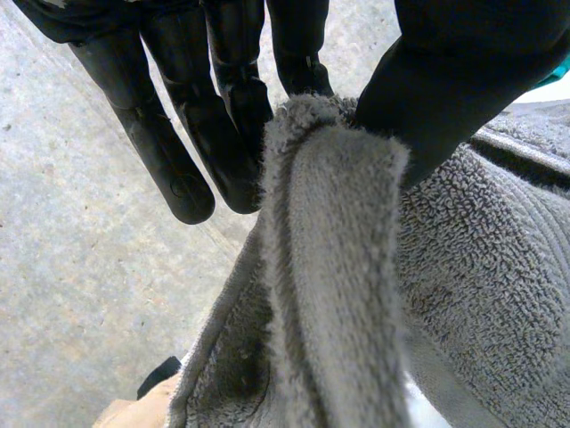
**What's the distance between pixel (x=124, y=343) and pixel (x=270, y=89)? I need it in m. No need to be exact. Digits only.**
0.58

**Is pixel (x=65, y=334) nearer to the point the photo was taken from than pixel (x=270, y=89)?**
Yes.

**How far from the camera would you say pixel (x=56, y=173) is? I need it in m. No need to be exact. Digits only.**
0.59

**I'd like to know the distance between pixel (x=134, y=319) and pixel (x=355, y=26). I need it in m. No need to be exact. Digits only.**
0.85

**Does pixel (x=355, y=26) appear closer to the camera than pixel (x=134, y=319) in this picture?**
No.

